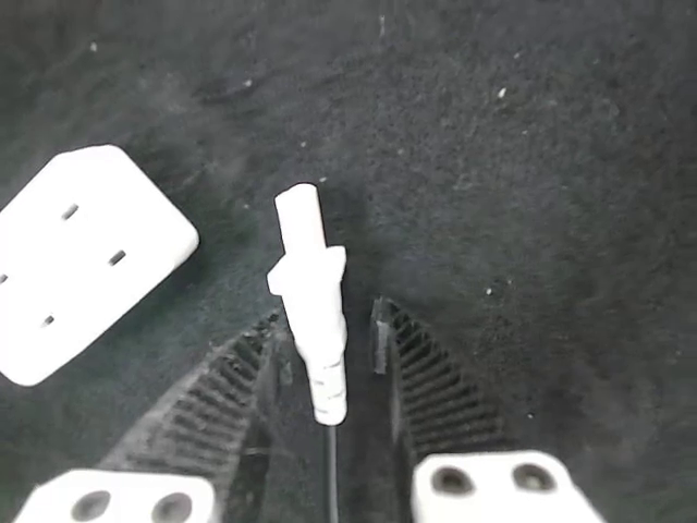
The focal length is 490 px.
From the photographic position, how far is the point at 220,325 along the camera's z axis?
0.123 m

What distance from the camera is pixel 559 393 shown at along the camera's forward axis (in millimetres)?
127

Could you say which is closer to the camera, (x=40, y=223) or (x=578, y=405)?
(x=40, y=223)

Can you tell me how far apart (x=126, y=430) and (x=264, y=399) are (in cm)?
5.7

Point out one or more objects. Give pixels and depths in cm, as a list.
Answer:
- white plug (308, 272): 10.9 cm
- white outlet block (87, 262): 9.7 cm

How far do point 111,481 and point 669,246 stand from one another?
12.3 cm

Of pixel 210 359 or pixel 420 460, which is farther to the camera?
pixel 210 359

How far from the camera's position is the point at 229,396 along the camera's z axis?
94 millimetres

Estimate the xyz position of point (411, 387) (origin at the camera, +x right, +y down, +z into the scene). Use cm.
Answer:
(1.3, 2.6, 9.6)

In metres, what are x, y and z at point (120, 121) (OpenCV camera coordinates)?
(-0.048, -0.029, 0.108)

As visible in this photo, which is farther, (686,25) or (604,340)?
(604,340)

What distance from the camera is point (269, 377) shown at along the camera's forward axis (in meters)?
0.103

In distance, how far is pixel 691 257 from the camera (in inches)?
4.55

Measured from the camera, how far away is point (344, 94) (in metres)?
0.106

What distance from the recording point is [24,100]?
106 millimetres

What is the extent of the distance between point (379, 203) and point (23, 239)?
0.073 metres

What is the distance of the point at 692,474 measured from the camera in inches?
5.23

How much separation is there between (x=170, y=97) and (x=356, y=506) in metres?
0.115
